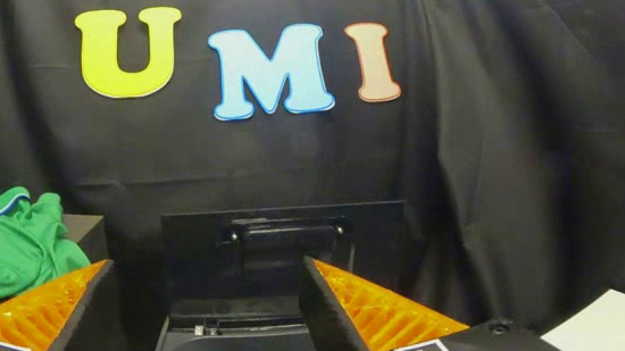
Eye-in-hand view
Prompt: So how far away from us is the washing machine lid at (276,252) in this picture? Measure in m. A rough figure will do.
Response: 0.52 m

Prompt: please estimate depth for the spot at pixel (526,84)
Measure in m. A rough figure will do.
Response: 0.94 m

Prompt: Measure how far the washing machine lid at (276,252) and the spot at pixel (332,30) are from each other. Measure in m. A rough figure will do.
Response: 0.91 m

Prompt: Does the spot at pixel (166,16) lie farther from the camera than the spot at pixel (450,61)? Write 1 for yes and 0 for no.
Response: 0

